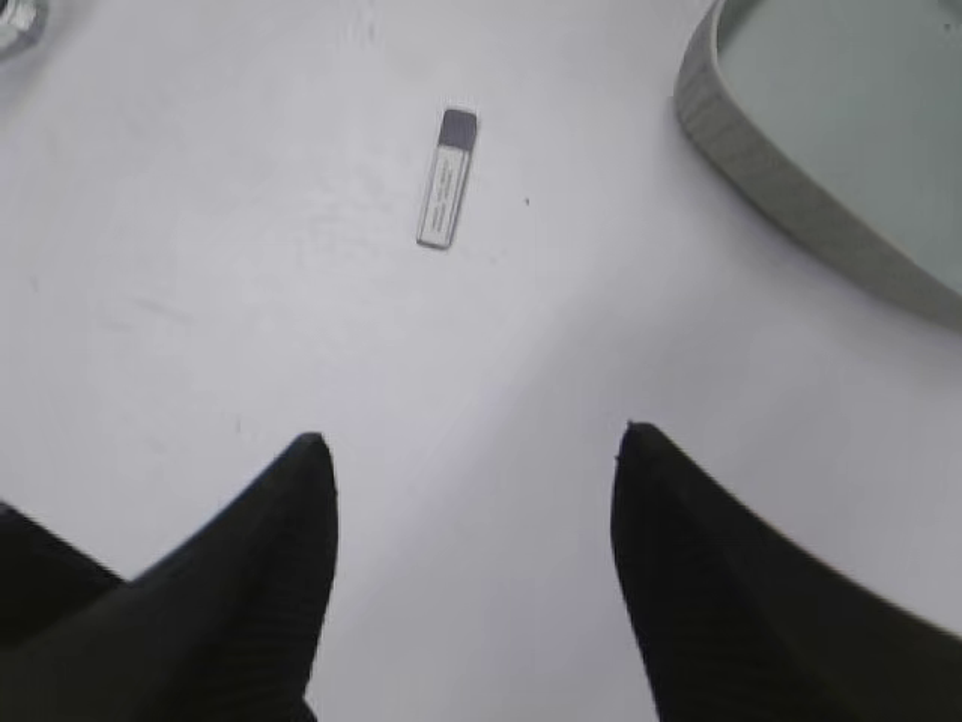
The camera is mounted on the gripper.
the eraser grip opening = 1.8 cm
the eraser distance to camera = 33.2 cm
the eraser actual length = 6.3 cm
